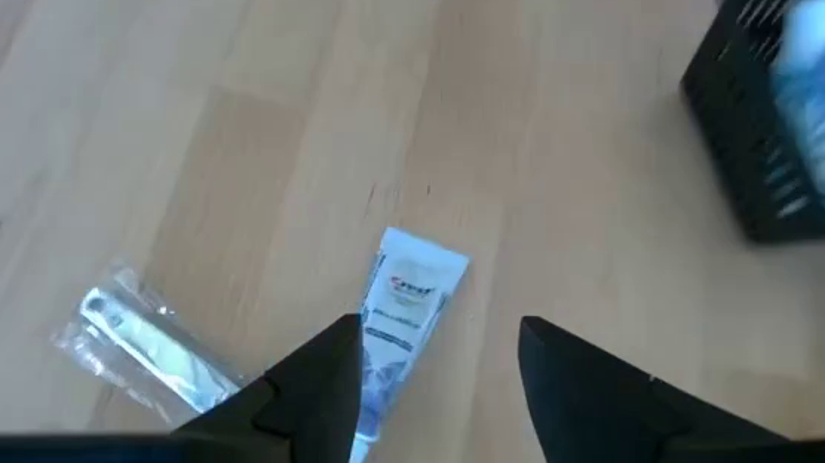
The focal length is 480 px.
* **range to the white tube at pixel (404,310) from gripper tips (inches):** 3
